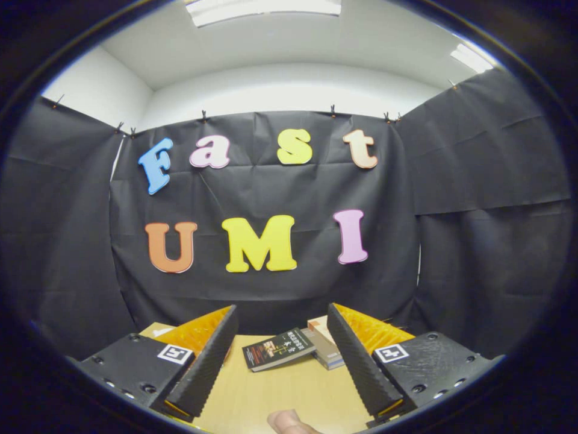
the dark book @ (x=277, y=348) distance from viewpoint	555 millimeters
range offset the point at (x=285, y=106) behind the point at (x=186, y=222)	195 millimeters
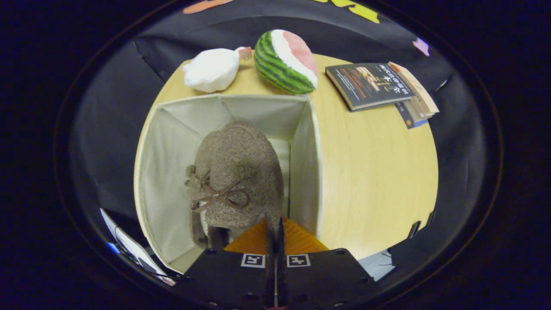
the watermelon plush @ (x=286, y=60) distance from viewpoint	212 millimeters
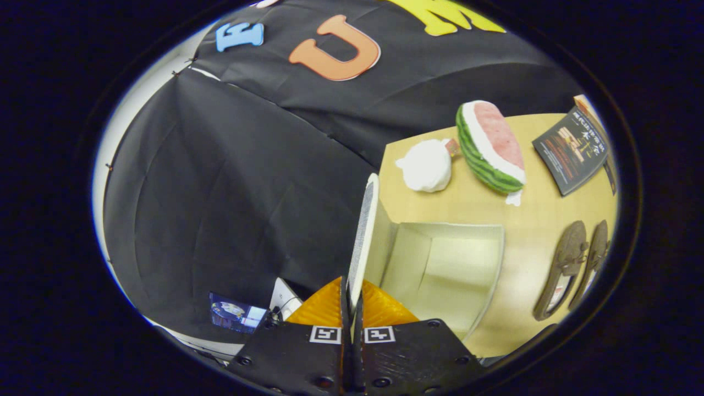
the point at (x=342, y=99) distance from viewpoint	637 millimeters
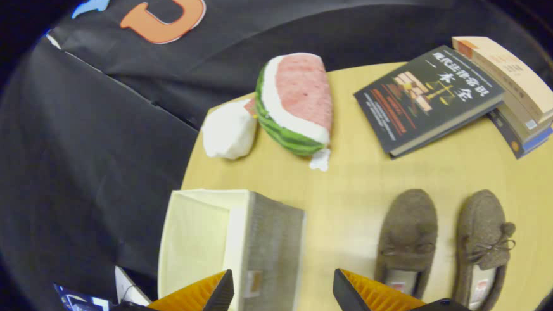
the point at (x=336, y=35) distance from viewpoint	480 millimeters
